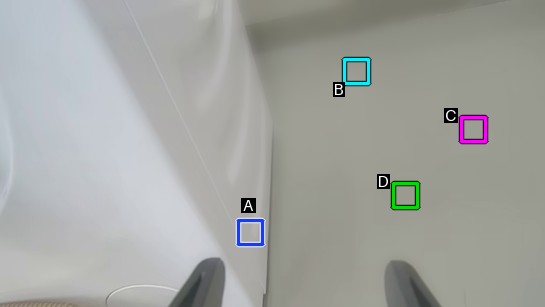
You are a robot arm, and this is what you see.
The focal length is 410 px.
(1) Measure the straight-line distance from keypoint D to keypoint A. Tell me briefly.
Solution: Straight-line distance, keypoint D to keypoint A: 23.0 centimeters.
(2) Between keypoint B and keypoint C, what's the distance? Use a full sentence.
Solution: From keypoint B to keypoint C it is 29.4 centimeters.
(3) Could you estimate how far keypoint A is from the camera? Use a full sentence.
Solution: From the lens, keypoint A is about 47.8 centimeters away.
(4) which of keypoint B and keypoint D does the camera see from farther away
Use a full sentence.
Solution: Of the pair keypoint B and keypoint D, the one farther out is keypoint B.
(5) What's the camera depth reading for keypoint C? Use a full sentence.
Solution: Seen from the camera, keypoint C lies at a depth of 63.1 centimeters.
